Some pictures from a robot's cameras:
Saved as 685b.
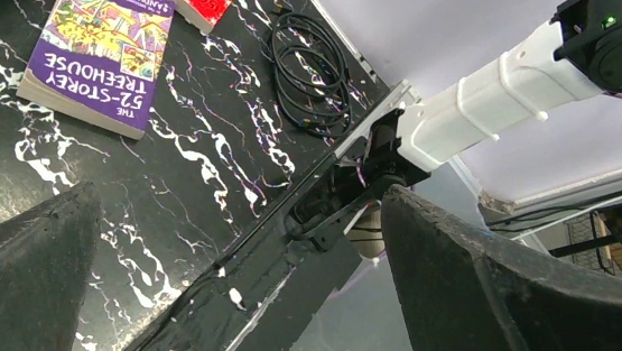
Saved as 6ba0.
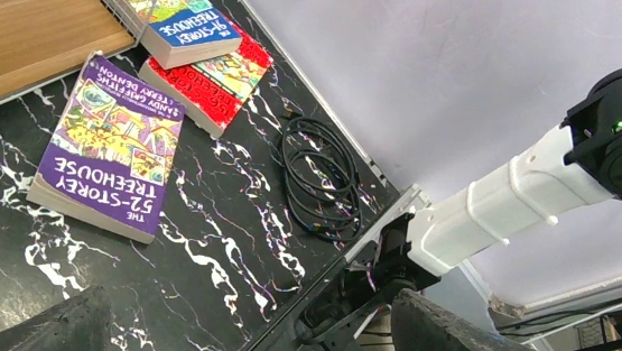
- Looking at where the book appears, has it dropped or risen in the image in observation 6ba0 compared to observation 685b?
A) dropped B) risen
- A) dropped
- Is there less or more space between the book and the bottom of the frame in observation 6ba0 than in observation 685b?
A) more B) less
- B) less
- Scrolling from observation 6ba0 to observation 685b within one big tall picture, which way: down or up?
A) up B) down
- B) down
